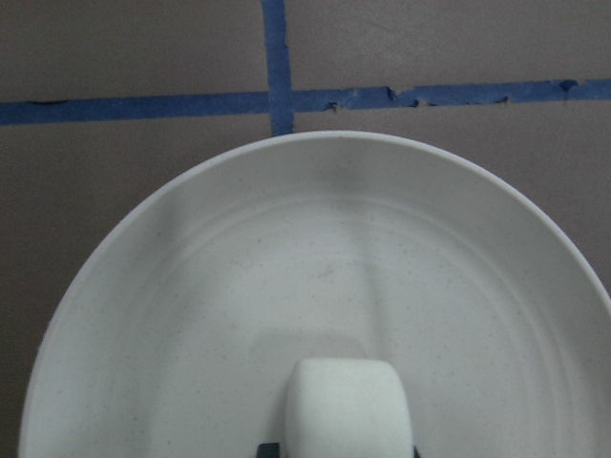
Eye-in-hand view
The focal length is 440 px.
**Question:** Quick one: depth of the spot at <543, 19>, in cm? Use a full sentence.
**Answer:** The spot at <543, 19> lies at roughly 20.4 centimetres from the camera.

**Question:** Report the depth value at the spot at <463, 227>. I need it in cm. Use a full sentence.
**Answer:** In this image, the depth of the spot at <463, 227> is roughly 16.9 centimetres.

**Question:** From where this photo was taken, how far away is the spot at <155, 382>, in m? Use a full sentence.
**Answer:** The distance from the camera to the spot at <155, 382> is 0.158 metres.

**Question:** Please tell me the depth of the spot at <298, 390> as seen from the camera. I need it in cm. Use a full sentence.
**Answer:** From the viewpoint of this photo, the spot at <298, 390> is 13.8 centimetres away.

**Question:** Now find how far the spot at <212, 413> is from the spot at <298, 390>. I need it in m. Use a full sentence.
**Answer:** The segment joining the spot at <298, 390> and the spot at <212, 413> has a length of 0.040 metres.

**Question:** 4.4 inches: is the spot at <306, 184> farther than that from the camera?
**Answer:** yes

